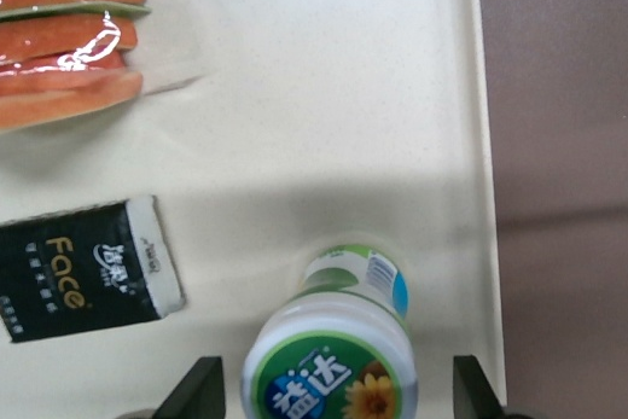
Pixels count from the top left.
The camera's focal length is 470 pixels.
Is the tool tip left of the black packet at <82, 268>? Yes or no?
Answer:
no
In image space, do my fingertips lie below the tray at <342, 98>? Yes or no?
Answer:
Yes.
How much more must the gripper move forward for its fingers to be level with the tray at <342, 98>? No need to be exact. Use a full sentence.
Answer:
Depth-wise, along the approach, the tray at <342, 98> lies in front of the fingers by 6 cm.
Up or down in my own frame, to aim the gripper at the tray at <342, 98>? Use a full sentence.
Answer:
For pointing at the tray at <342, 98>, the required vertical shift in gripper coordinates is up.
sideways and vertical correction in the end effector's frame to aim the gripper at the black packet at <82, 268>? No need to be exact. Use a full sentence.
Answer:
The in-plane displacement from the gripper axis to the black packet at <82, 268> amounts to 11 cm left and 2 cm up.
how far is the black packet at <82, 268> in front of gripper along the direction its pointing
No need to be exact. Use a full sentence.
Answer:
Measured along the approach axis, the fingertips are short of the black packet at <82, 268> by 4 cm.
